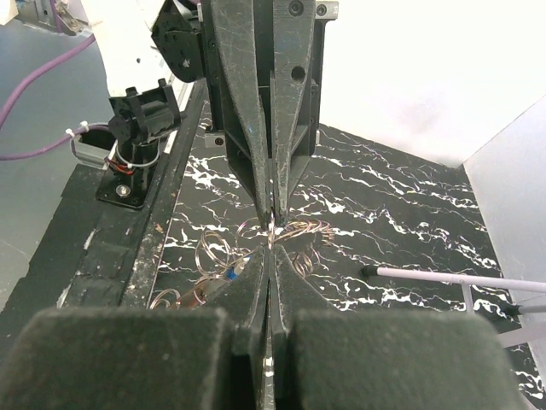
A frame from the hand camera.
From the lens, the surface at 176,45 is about 0.298 meters away.
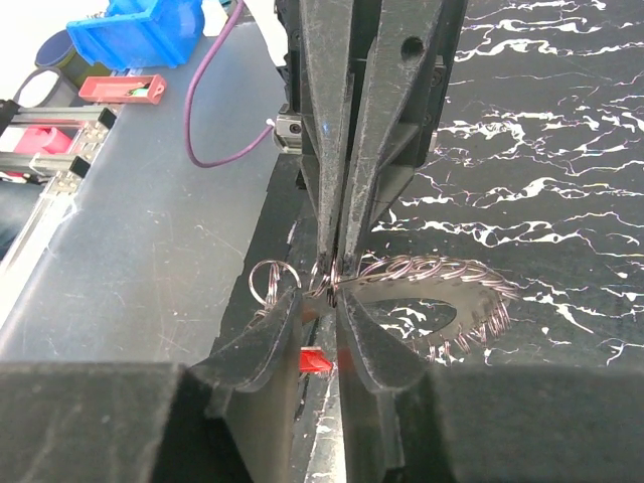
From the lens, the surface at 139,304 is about 0.540 meters away.
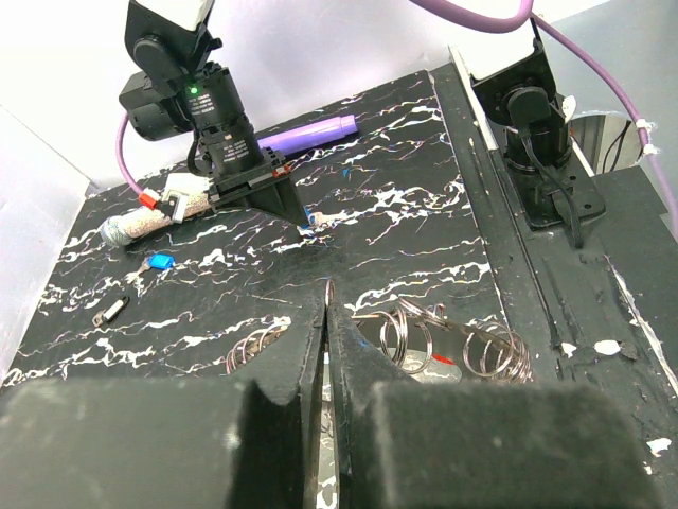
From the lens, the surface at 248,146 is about 0.450 meters away.
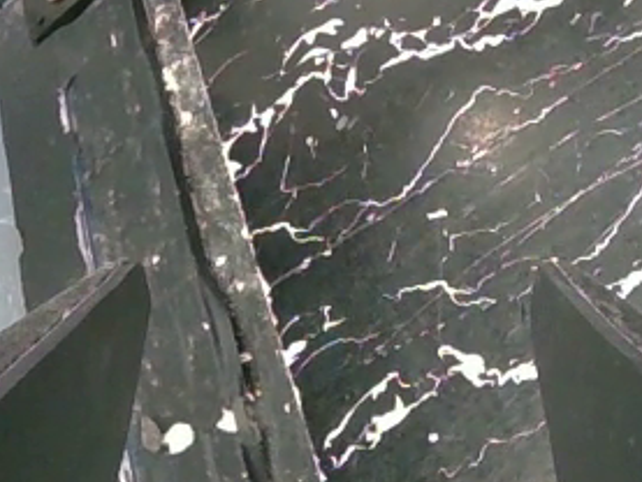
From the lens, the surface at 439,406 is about 0.347 meters away.
